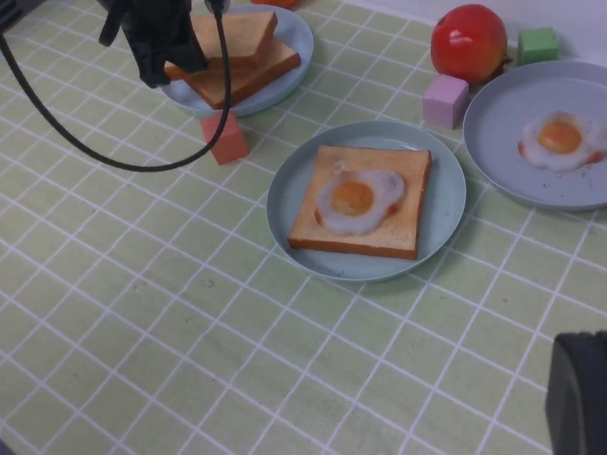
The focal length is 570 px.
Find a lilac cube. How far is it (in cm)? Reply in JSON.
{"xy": [444, 97], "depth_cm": 56.8}
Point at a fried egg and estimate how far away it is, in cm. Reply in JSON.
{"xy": [565, 143], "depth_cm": 54.4}
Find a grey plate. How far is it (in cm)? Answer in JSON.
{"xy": [579, 87], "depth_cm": 58.8}
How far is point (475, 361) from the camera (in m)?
0.45
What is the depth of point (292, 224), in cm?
54.3
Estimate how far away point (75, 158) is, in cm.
64.3
